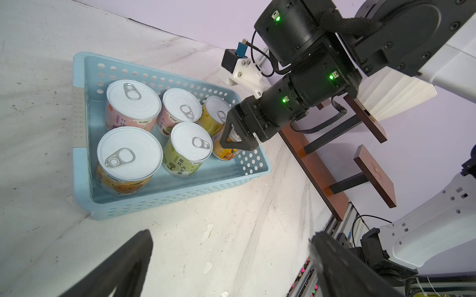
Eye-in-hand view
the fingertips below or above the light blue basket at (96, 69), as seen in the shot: below
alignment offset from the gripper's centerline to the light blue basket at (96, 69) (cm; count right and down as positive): [-20.3, -7.2]
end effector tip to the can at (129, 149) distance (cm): 19.2
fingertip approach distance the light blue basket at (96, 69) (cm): 20.6
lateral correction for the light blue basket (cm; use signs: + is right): -20.3
